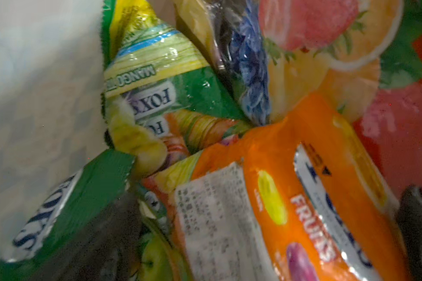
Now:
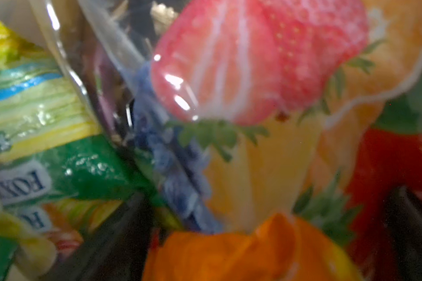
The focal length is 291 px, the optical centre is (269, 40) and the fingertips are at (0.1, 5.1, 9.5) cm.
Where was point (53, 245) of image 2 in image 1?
[166, 147]
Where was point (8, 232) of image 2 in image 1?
[133, 142]
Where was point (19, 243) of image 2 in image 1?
[137, 152]
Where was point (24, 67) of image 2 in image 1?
[161, 26]
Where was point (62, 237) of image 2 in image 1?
[172, 141]
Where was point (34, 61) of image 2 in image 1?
[165, 23]
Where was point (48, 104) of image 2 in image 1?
[176, 48]
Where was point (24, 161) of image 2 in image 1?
[162, 81]
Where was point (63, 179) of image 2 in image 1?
[183, 94]
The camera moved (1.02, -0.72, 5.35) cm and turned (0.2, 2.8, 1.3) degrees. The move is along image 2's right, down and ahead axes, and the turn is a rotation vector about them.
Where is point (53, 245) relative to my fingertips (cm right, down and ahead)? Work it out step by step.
Match in image 1: (166, 147)
Lens distortion: small
With the camera's turn undone = (166, 147) rotated by (-0.2, -2.8, -1.3) degrees = (152, 153)
Shift in x = 152 − 53 = 99 px
Pixels from centre = 152 − 269 = -117 px
Depth = (focal length × move right − pixels from centre × move ahead) / shift = (291 × 1.02 − (-117) × 5.35) / 99 = (296.82 − (-625.95)) / 99 = 922.77 / 99 = 9.3 cm
Right of the camera ≈ -6.9 cm
Down from the camera ≈ 6.1 cm
From the fingertips = (right, down, depth) − fingertips = (-6.9, 6.1, 9.3) − (0.1, 5.1, 9.5) = (-7.0, 1.0, -0.2) cm
Between the fingers? no
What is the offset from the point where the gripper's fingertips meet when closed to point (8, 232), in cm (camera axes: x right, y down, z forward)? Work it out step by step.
Match in image 1: (133, 142)
Lens distortion: small
With the camera's turn undone = (133, 142) rotated by (-0.2, -2.8, -1.3) degrees = (118, 149)
Shift in x = 118 − 8 = 110 px
Pixels from centre = 118 − 269 = -151 px
Depth = (focal length × move right − pixels from centre × move ahead) / shift = (291 × 1.02 − (-151) × 5.35) / 110 = (296.82 − (-807.85)) / 110 = 1104.67 / 110 = 10.0 cm
Right of the camera ≈ -9.0 cm
Down from the camera ≈ 6.2 cm
From the fingertips = (right, down, depth) − fingertips = (-9.0, 6.2, 10.0) − (0.1, 5.1, 9.5) = (-9.1, 1.1, 0.5) cm
Between the fingers? no
